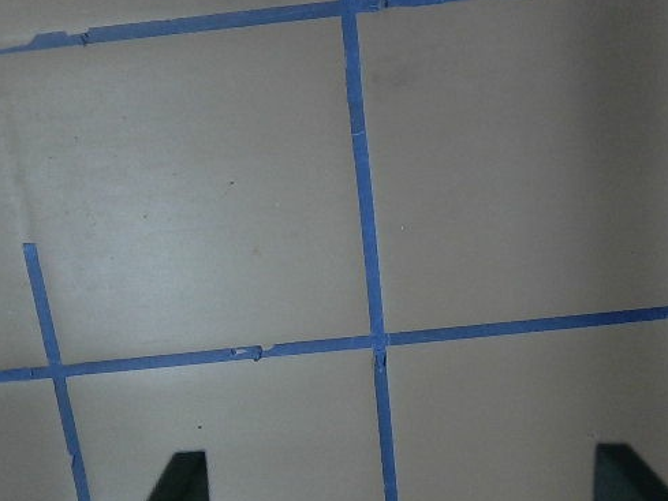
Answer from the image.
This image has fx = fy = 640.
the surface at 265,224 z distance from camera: 461 mm
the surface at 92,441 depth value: 510 mm
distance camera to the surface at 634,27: 419 mm
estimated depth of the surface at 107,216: 463 mm
